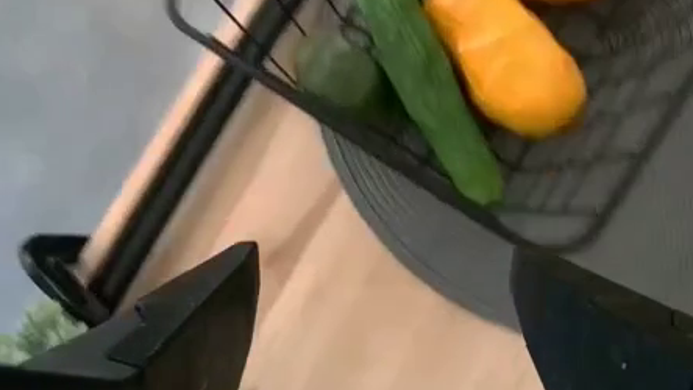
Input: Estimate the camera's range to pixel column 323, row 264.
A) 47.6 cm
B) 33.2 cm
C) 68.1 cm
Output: B) 33.2 cm
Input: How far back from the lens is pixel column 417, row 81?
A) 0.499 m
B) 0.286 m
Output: B) 0.286 m
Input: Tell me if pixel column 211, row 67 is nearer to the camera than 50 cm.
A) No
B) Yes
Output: B) Yes
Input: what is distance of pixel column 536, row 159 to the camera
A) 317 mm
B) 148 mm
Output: A) 317 mm
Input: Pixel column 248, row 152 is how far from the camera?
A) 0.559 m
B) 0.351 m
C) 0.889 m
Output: B) 0.351 m
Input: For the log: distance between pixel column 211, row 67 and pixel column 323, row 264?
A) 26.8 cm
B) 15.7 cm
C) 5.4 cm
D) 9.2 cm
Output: B) 15.7 cm
